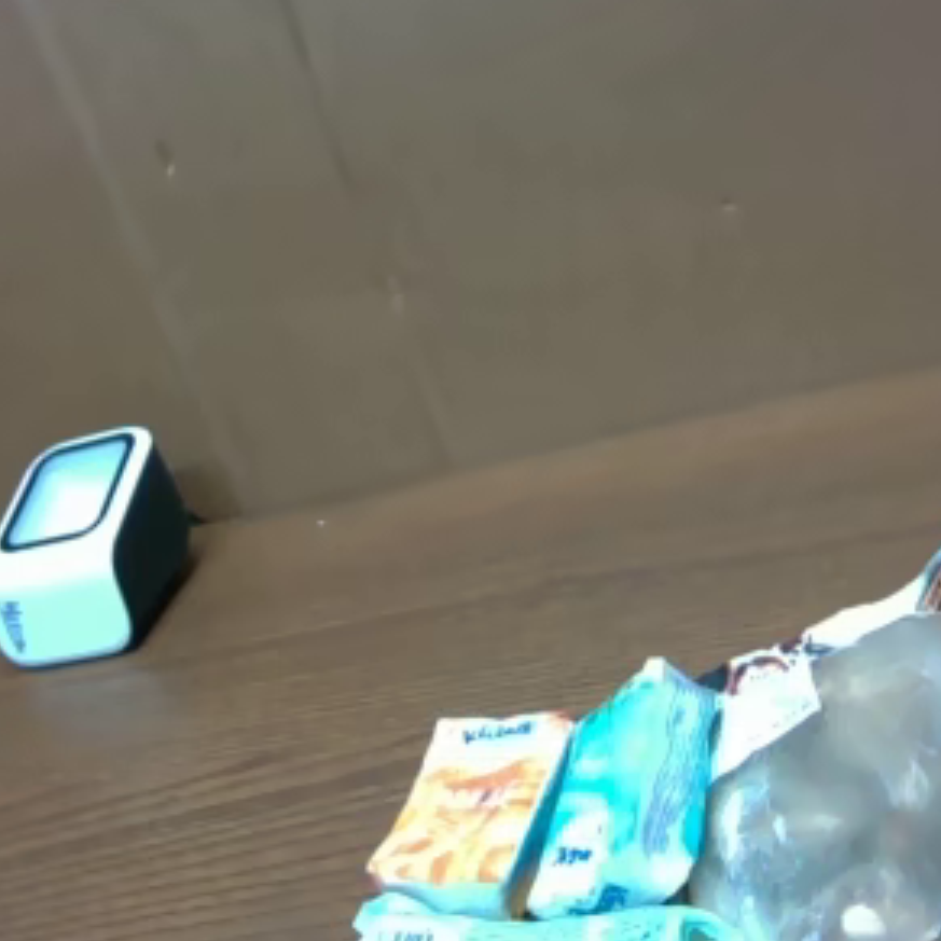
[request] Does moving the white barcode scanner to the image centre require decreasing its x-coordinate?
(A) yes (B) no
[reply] B
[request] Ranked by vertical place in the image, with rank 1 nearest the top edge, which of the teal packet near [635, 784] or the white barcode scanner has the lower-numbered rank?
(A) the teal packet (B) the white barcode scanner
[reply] B
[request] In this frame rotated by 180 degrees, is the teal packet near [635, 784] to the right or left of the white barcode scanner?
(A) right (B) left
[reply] B
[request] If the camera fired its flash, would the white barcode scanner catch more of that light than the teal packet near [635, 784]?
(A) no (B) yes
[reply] A
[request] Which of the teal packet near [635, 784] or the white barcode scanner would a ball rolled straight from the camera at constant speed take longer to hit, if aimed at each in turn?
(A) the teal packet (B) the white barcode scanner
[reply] B
